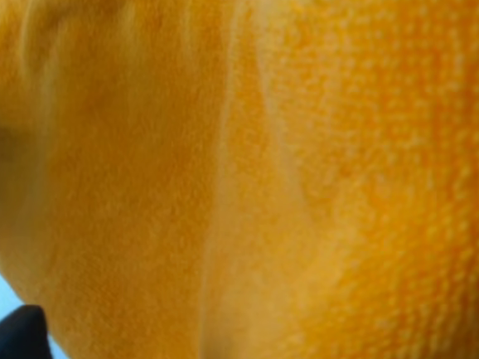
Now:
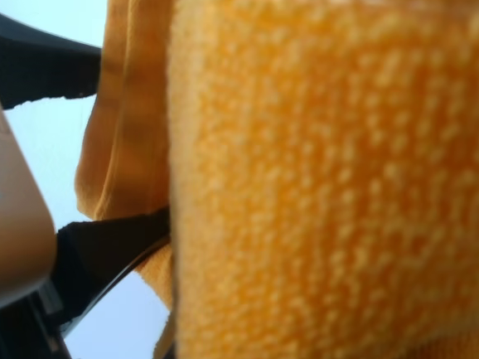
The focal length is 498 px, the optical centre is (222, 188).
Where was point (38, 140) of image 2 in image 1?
out of view
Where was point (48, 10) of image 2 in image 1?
out of view
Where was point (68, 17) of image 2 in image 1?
out of view
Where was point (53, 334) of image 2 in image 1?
on the gripper
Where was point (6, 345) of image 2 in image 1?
on the gripper
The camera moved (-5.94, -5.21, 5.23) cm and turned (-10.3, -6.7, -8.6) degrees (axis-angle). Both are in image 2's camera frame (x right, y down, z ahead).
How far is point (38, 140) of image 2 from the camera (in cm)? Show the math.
Same point in image 1: out of view, so can't triangulate
Depth ~ 32.4 cm
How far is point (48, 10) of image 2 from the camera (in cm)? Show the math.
Same point in image 1: out of view, so can't triangulate
Depth ~ 30.8 cm
